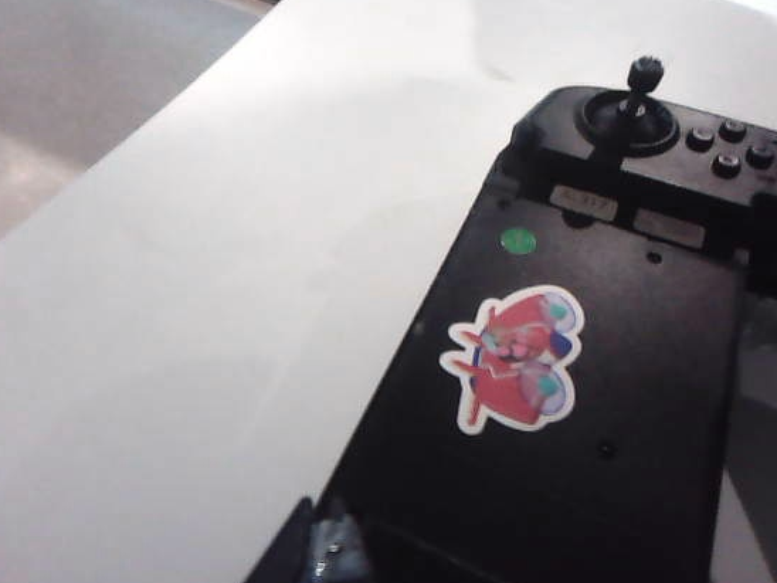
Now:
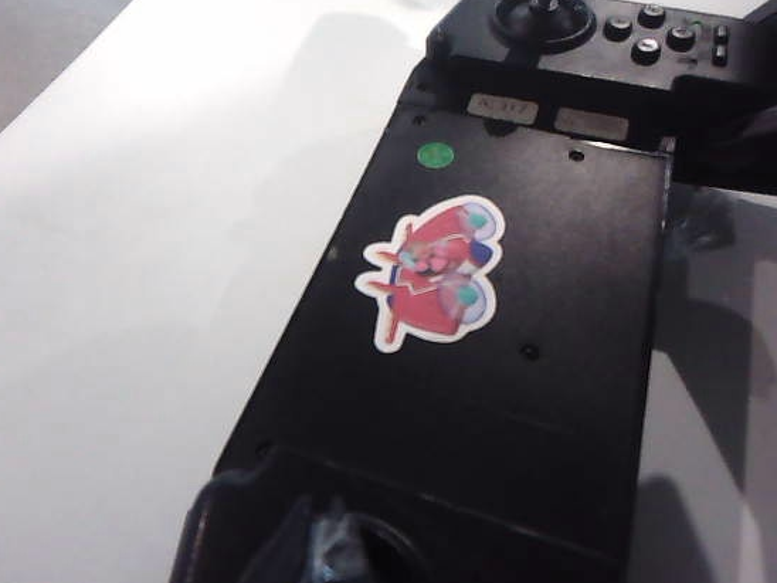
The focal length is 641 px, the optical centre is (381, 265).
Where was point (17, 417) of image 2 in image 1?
[106, 432]
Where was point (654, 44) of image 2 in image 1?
[734, 159]
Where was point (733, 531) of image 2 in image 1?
out of view
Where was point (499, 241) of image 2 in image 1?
[579, 335]
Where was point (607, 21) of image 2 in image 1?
[690, 132]
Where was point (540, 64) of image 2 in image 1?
[624, 166]
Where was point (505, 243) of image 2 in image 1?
[584, 337]
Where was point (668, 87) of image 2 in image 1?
[747, 203]
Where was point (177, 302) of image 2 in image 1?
[260, 340]
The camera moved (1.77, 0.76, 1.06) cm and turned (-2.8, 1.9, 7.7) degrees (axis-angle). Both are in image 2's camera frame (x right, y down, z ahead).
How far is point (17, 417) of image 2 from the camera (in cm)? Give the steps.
In image 1: (106, 432)
Lens distortion: small
With the camera's turn undone = (106, 432) rotated by (2.8, -1.9, -7.7) degrees = (107, 438)
Parallax in x = 107 - 17 = 90 px
Pixels from centre = 107 - 381 = -274 px
Depth = (focal length * move right - pixels from centre * move ahead) / parallax = (641 * 1.77 - (-274) * 1.06) / 90 = (1134.57 - (-290.44)) / 90 = 1425.01 / 90 = 15.8 cm
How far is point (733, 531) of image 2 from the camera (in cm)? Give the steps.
In image 1: out of view, so can't triangulate
Estimated depth: about 15.5 cm
